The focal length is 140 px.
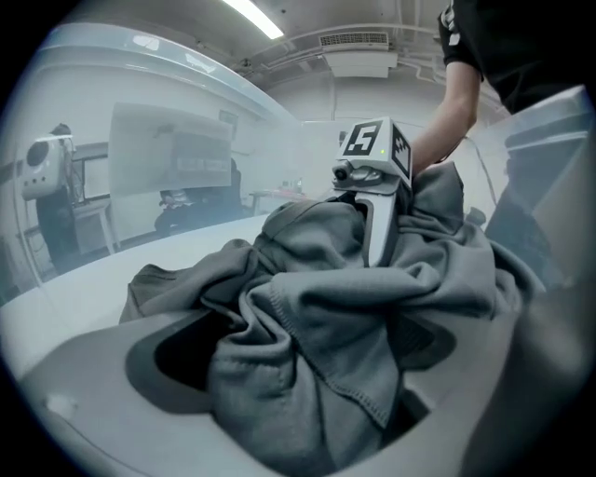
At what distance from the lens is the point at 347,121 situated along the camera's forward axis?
1873mm

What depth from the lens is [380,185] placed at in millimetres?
124

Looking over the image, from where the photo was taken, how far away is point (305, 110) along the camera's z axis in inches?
81.49

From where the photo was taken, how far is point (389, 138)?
0.102 metres

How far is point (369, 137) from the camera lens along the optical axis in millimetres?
120

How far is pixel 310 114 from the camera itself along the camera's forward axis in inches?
81.22

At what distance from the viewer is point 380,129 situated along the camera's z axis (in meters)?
0.110
